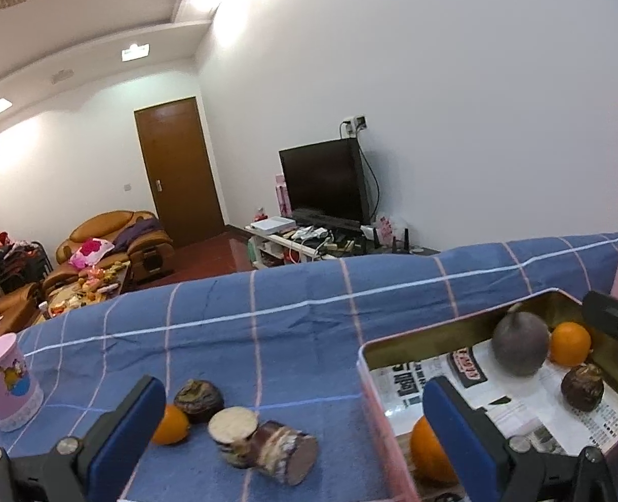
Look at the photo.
closest to lens, the dark brown fruit at pixel (199, 400) or the purple round fruit at pixel (520, 345):
the purple round fruit
the paper-lined tin tray at pixel (424, 345) distance to camera:
21 centimetres
sensor-to-point at (207, 276) distance:
292 centimetres
lens-to-point at (279, 147) distance:
241 centimetres
